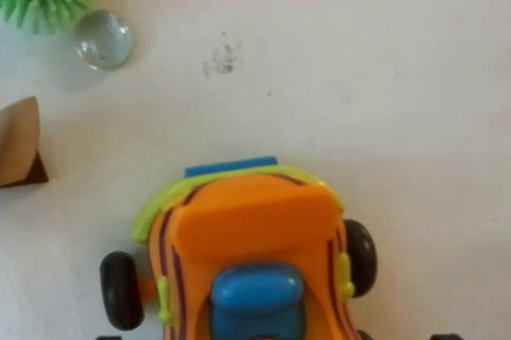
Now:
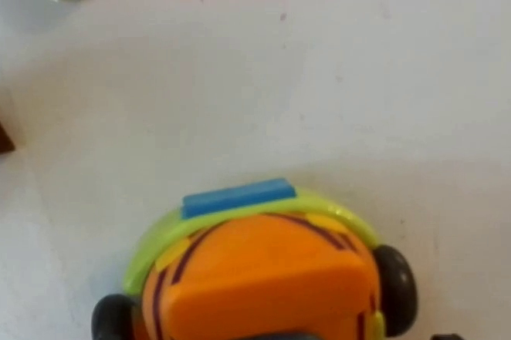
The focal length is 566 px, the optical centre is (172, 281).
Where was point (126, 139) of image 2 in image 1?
[140, 179]
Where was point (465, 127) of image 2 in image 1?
[407, 186]
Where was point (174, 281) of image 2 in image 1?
moved
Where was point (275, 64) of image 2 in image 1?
[262, 128]
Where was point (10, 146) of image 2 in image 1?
[45, 178]
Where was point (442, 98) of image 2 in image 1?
[390, 162]
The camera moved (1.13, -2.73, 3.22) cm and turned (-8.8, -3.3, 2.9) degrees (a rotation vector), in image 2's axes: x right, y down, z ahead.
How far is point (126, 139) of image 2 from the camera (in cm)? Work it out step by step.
Same point in image 1: (140, 179)
Lens distortion: small
With the camera's turn undone = (140, 179) rotated by (8.8, 3.3, -2.9) degrees = (164, 87)
Shift in y = 87 - 139 = -52 px
Pixels from centre = 87 - 281 = -194 px
Depth = (focal length * move down - pixels from centre * move ahead) / shift = (566 * (-2.73) - (-194) * 3.22) / (-52) = (-1545.18 - (-624.68)) / (-52) = -920.5 / (-52) = 17.7 cm
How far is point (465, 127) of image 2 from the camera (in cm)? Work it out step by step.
Same point in image 1: (407, 186)
Lens distortion: small
With the camera's turn undone = (407, 186) rotated by (8.8, 3.3, -2.9) degrees = (449, 76)
Shift in y = 76 - 127 = -51 px
Pixels from centre = 76 - 281 = -205 px
Depth = (focal length * move down - pixels from centre * move ahead) / shift = (566 * (-2.73) - (-205) * 3.22) / (-51) = (-1545.18 - (-660.1)) / (-51) = -885.08 / (-51) = 17.4 cm
